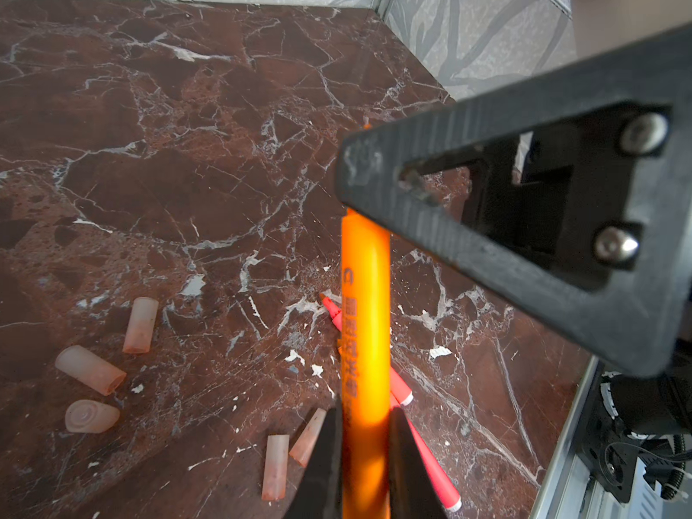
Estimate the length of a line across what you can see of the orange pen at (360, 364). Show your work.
True size ≈ 1.4 cm
Endpoints: (341, 364), (389, 364)
Size in pixels = 389 − 341 = 48 px
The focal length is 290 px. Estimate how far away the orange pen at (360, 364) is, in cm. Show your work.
Distance from the camera = focal length × true size ÷ size in pixels = 290 × 1.4 ÷ 48 = 8.5 cm
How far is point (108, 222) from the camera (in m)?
0.245
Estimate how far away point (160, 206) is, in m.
0.268
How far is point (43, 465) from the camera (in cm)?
17.3
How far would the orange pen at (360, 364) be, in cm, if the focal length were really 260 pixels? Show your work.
Distance from the camera = focal length × true size ÷ size in pixels = 260 × 1.4 ÷ 48 = 7.6 cm
